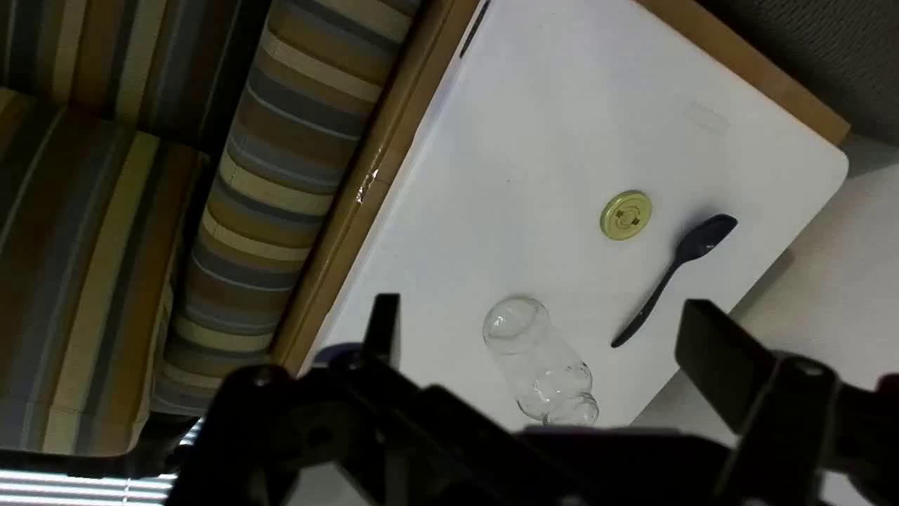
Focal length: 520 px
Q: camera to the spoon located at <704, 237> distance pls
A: around 700 mm
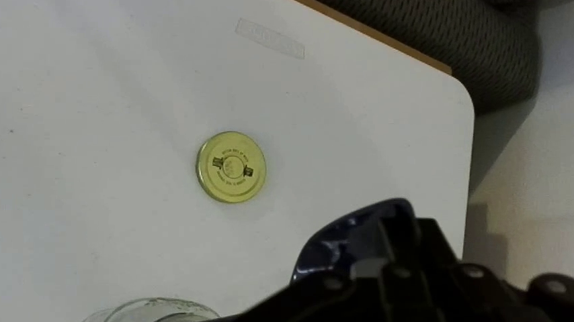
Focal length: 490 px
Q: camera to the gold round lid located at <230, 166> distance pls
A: around 452 mm
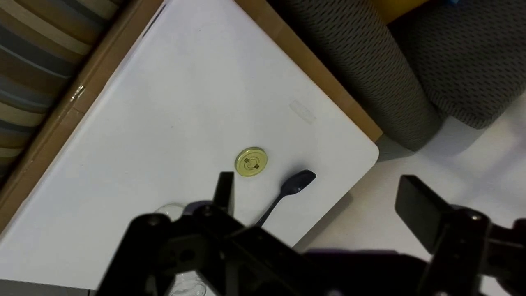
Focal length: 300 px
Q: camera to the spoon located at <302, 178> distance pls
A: around 680 mm
